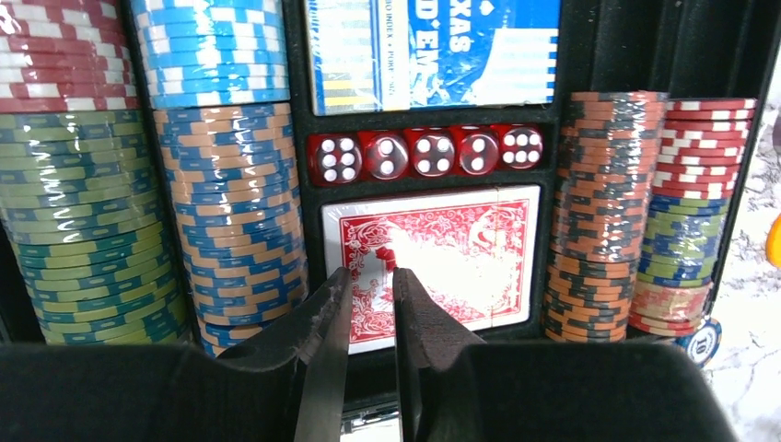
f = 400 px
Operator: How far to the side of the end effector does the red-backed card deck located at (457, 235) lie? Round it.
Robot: right by 0.03 meters
